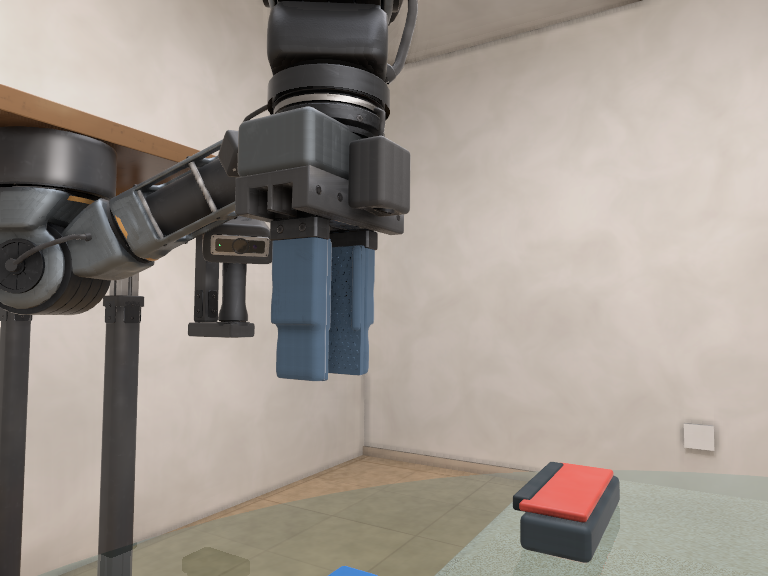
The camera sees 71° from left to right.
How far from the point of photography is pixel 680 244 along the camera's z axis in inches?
110.35

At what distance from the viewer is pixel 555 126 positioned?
3.165 m

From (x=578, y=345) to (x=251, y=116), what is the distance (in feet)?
9.723

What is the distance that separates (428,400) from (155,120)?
2264mm

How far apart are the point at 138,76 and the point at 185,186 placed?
6.474 feet

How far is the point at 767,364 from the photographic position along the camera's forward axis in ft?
8.492

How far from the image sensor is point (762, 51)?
2661mm

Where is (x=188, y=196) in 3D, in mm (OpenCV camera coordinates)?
(-243, -114, 668)

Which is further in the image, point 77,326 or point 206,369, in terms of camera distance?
point 206,369

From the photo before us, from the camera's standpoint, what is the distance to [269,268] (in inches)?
116.55

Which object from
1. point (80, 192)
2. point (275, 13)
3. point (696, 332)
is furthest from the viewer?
point (696, 332)

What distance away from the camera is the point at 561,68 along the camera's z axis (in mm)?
3164

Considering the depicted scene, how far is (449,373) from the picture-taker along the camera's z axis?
3432 millimetres

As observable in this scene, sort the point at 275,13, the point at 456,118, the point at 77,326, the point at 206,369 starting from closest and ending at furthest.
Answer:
the point at 275,13 < the point at 77,326 < the point at 206,369 < the point at 456,118

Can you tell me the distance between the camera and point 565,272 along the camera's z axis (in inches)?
121.83

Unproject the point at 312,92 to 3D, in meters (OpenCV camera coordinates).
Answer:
(-0.037, -0.102, 0.280)

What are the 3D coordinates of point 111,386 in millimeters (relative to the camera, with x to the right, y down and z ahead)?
(-513, 186, 1012)

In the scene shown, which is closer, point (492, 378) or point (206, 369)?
point (206, 369)

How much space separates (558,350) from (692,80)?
5.232 feet

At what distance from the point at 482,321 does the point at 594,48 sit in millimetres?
1707

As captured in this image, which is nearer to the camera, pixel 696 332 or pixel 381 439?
pixel 696 332

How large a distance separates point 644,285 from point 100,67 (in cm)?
277.5

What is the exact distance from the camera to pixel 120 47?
222.7 centimetres
